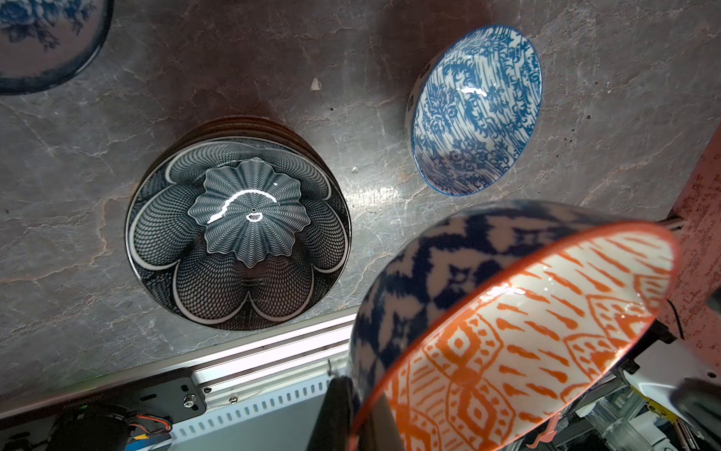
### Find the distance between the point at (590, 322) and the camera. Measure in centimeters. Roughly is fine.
12cm.

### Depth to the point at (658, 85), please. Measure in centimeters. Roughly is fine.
35cm.

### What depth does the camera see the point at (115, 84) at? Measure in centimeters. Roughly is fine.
18cm.

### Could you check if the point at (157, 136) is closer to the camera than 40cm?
Yes.

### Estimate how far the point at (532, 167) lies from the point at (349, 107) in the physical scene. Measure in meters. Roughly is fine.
0.24m.

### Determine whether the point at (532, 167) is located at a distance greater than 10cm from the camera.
Yes.

